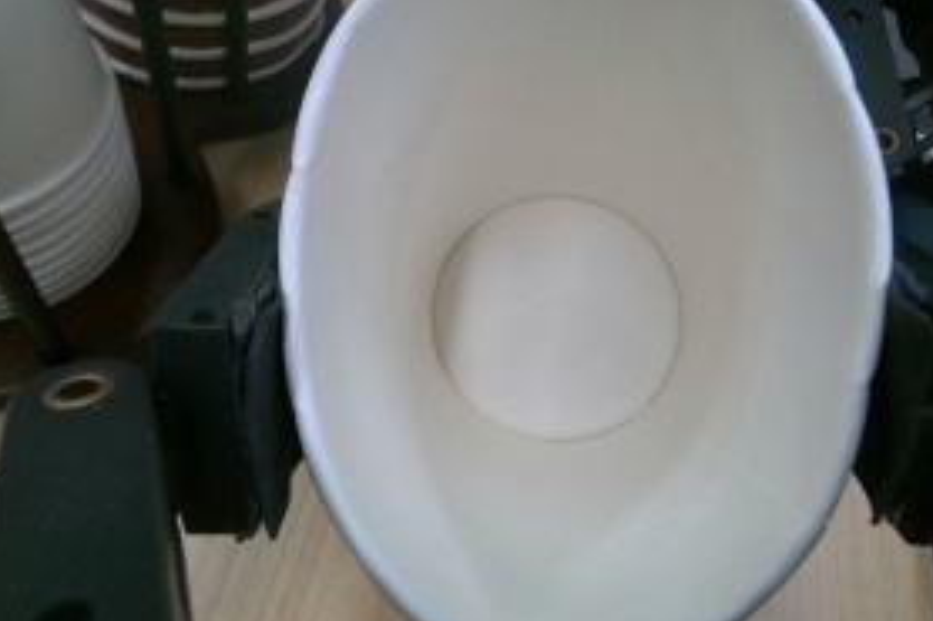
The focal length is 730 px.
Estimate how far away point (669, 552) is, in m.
0.084
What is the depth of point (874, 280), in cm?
8.0
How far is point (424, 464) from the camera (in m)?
0.095
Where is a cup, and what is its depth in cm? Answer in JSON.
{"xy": [572, 320], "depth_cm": 14.1}
